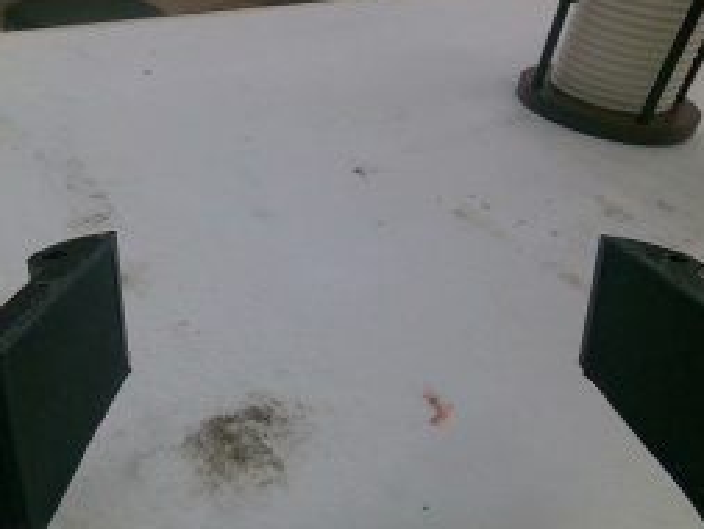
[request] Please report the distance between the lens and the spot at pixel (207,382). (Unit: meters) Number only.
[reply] 0.165
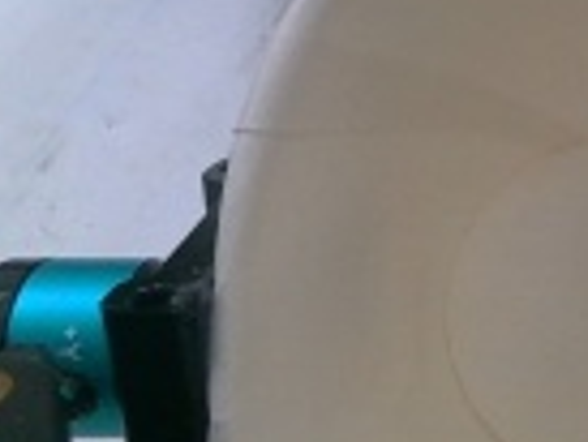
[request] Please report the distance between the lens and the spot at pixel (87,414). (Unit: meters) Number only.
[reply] 0.086
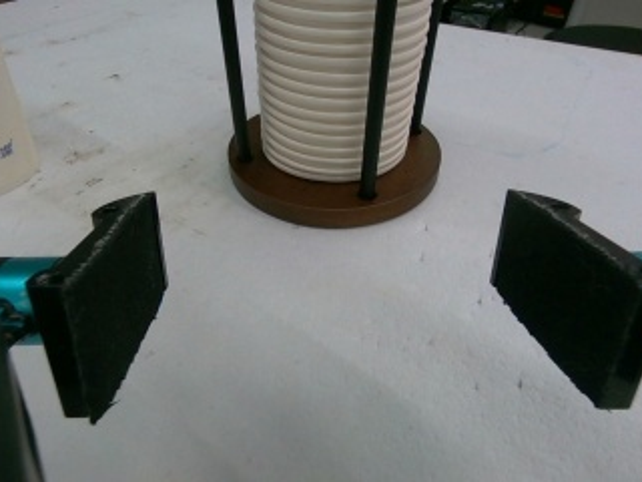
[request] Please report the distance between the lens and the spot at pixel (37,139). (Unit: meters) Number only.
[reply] 0.247
